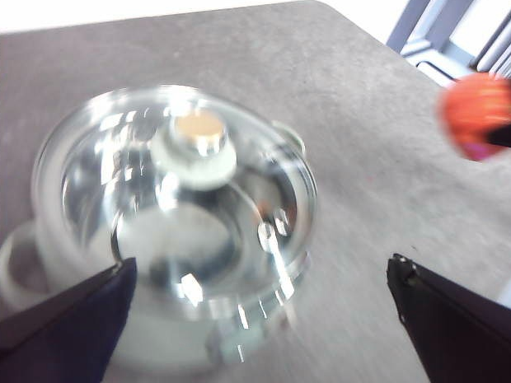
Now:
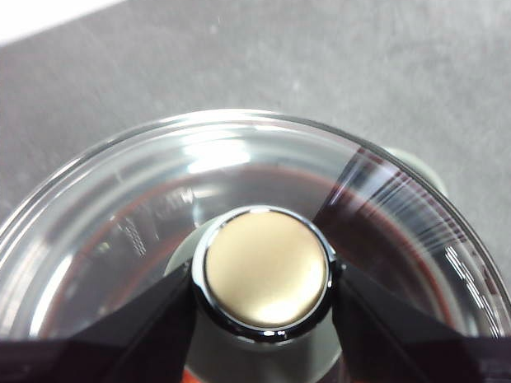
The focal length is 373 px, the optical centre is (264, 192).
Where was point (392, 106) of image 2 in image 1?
[296, 125]
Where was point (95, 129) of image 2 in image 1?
[79, 101]
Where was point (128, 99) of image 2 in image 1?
[107, 86]
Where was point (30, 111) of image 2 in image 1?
[29, 81]
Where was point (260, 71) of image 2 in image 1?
[207, 87]
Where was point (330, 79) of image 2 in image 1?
[257, 101]
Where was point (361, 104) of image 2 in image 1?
[275, 120]
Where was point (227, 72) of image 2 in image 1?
[183, 83]
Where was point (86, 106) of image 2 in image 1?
[73, 85]
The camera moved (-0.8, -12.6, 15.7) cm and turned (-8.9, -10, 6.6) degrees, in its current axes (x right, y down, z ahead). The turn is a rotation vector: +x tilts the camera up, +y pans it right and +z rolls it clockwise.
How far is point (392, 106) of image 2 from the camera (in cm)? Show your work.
Same point in image 1: (296, 125)
Lens distortion: small
Without the rotation = (296, 125) rotated by (8.9, 10, -6.6) degrees = (354, 52)
Disparity in y = 52 − 106 = -54 px
Pixels from centre = 52 − 192 = -140 px
Depth = (focal length × move down − pixels from centre × move ahead) / disparity = (373 × (-12.6) − (-140) × 15.7) / (-54) = (-4699.8 − (-2198)) / (-54) = -2501.8 / (-54) = 46.3 cm
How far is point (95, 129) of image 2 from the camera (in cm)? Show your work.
Same point in image 1: (79, 101)
Lens distortion: small
Without the rotation = (79, 101) rotated by (8.9, 10, -6.6) degrees = (136, 64)
Disparity in y = 64 − 129 = -65 px
Pixels from centre = 64 − 192 = -128 px
Depth = (focal length × move down − pixels from centre × move ahead) / disparity = (373 × (-12.6) − (-128) × 15.7) / (-65) = (-4699.8 − (-2009.6)) / (-65) = -2690.2 / (-65) = 41.4 cm
